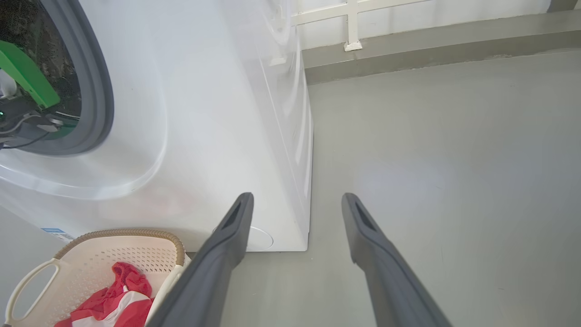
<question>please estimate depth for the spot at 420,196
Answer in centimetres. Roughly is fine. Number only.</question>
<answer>45</answer>
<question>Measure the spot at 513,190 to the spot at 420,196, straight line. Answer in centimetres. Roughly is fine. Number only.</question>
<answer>16</answer>
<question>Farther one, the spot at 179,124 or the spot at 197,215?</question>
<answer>spot at 197,215</answer>
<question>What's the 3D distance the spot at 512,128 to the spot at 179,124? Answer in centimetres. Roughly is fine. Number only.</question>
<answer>71</answer>
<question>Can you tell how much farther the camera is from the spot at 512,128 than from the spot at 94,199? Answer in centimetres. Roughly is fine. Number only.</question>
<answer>18</answer>
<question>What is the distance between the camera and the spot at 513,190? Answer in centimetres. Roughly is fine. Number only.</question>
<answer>40</answer>
